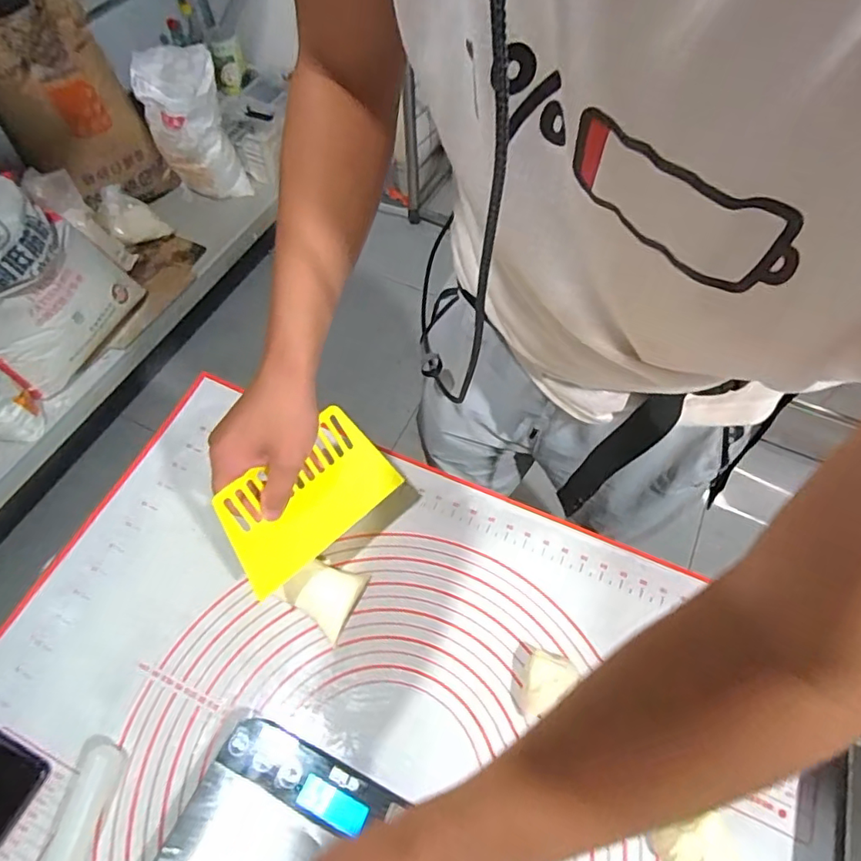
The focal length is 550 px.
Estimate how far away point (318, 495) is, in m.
0.47
